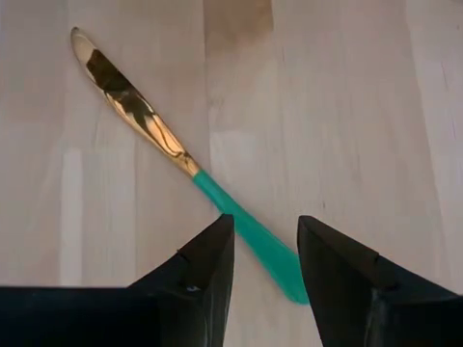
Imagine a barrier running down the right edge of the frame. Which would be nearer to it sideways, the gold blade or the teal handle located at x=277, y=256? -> The teal handle
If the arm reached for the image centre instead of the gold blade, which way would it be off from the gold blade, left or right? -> Right
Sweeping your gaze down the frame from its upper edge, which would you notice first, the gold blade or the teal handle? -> The gold blade
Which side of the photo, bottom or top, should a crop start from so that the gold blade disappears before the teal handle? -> Top
